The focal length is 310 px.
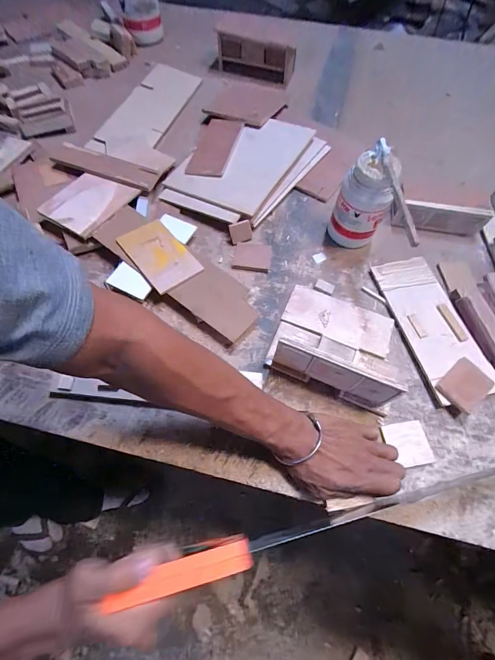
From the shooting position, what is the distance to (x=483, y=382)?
421 millimetres

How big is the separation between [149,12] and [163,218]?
68.9 cm

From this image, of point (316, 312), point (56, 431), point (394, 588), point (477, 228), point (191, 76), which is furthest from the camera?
point (394, 588)

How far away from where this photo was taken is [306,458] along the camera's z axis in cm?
35.3

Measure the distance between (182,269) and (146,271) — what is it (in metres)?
0.054

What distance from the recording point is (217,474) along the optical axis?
1.252 ft

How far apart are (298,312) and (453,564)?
1020 mm

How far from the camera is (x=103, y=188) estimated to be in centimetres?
55.7

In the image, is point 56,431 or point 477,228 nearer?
point 56,431

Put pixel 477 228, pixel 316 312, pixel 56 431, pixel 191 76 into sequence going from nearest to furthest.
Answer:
1. pixel 56 431
2. pixel 316 312
3. pixel 477 228
4. pixel 191 76

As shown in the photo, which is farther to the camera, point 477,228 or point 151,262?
point 477,228

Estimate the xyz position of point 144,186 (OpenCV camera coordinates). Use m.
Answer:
(-0.180, -0.250, 0.547)

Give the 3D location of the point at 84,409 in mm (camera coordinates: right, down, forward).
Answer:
(-212, 103, 408)

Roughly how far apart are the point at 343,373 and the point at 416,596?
0.988m

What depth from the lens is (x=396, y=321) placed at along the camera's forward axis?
476 mm

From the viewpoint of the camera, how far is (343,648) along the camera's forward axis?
873 millimetres

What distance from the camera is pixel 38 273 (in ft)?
0.594

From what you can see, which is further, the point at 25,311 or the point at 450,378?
the point at 450,378

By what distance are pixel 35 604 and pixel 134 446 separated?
0.514ft

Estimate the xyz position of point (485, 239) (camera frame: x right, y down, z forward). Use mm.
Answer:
(417, -159, 552)

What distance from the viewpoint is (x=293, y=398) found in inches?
16.82

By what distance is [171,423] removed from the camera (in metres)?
0.404

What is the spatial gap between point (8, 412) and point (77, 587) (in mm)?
248
